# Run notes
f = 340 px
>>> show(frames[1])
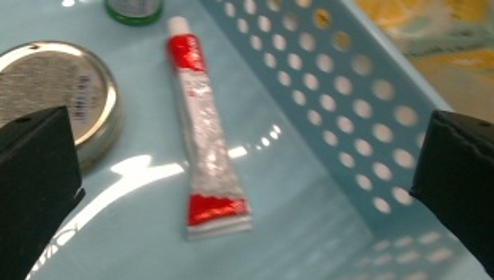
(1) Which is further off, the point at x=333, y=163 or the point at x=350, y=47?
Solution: point at x=333, y=163
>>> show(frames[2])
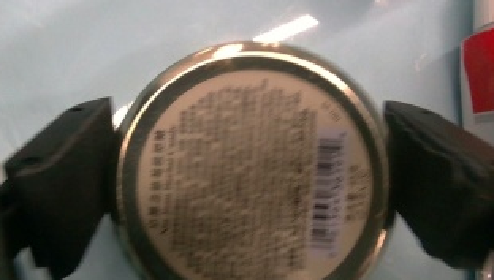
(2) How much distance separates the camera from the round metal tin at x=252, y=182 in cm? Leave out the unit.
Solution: 7.4
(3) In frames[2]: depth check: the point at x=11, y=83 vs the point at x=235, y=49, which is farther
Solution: point at x=11, y=83
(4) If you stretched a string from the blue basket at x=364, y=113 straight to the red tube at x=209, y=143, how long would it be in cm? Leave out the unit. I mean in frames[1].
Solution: 7.8
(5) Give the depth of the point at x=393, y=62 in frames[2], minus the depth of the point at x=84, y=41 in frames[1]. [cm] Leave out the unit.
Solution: -10.2
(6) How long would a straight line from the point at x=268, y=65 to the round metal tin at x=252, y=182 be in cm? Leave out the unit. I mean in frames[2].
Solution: 2.6
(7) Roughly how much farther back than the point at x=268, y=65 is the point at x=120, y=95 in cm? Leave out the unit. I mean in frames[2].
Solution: 2.7
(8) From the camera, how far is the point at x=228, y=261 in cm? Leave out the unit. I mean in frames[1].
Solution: 17.3
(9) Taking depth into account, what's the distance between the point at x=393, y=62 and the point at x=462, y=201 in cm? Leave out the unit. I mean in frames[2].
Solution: 5.6
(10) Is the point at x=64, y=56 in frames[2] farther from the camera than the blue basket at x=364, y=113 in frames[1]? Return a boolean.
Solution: False
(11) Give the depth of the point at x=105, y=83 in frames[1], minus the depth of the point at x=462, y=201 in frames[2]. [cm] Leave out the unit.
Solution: 11.0
